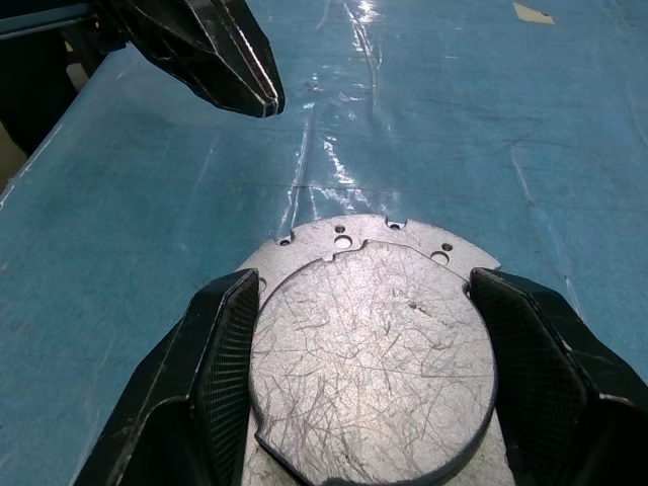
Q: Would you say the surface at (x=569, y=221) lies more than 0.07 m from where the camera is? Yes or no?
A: yes
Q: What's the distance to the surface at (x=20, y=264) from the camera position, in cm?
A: about 15.9 cm
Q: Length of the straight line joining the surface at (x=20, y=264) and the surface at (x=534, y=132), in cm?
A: about 25.1 cm
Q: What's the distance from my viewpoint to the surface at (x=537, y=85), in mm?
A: about 242 mm
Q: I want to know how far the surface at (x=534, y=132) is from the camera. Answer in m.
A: about 0.211 m
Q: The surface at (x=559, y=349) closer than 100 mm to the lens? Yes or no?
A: yes
